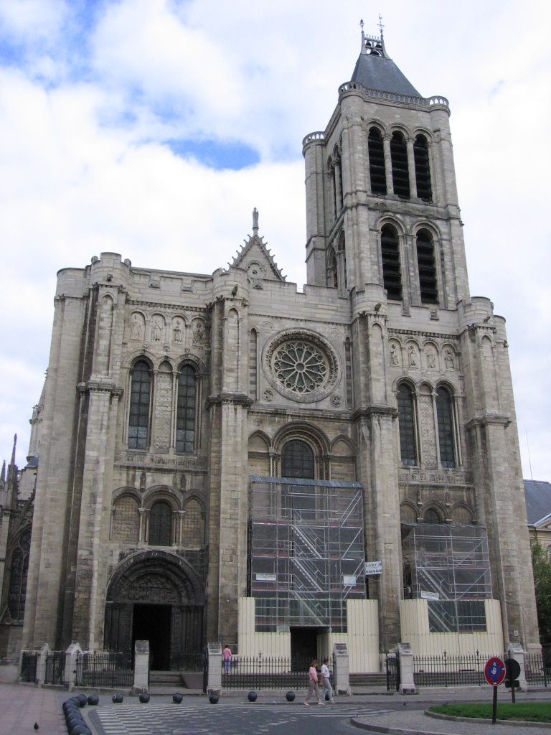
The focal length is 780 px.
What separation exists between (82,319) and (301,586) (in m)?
14.7

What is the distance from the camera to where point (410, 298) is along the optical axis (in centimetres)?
4056

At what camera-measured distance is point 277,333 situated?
36.1 metres

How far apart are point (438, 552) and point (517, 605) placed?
397 cm

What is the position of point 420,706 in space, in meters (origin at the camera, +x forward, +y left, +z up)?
(20.27, -3.78, -8.85)

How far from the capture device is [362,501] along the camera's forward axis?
33.1 metres

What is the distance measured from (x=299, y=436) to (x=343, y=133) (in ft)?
61.3

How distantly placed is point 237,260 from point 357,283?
24.1 feet

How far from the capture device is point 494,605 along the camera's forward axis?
32375mm

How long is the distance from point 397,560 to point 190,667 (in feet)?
30.3

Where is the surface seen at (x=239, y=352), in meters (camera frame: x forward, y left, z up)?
(33.41, 1.56, 0.66)

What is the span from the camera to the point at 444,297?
40.9 meters

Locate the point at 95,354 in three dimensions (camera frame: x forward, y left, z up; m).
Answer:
(32.00, 7.41, 0.52)

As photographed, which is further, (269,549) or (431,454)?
(431,454)

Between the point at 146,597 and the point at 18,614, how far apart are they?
16.2 metres

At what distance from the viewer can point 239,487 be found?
3097 cm

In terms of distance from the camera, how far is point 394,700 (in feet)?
72.6

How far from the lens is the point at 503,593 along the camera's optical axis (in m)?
32.9

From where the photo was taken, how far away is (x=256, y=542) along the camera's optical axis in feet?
101
